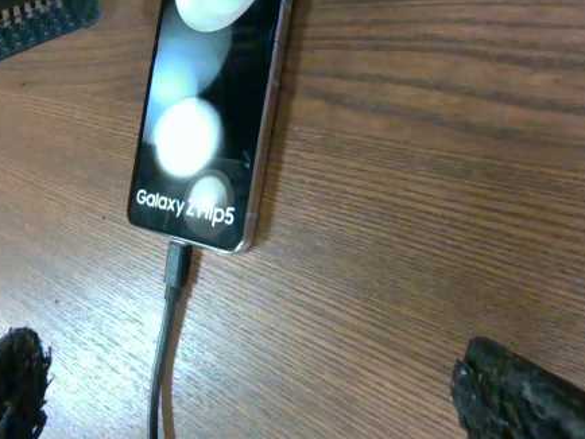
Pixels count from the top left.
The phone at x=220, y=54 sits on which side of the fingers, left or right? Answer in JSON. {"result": "left"}
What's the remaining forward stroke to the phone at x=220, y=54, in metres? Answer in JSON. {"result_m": 0.12}
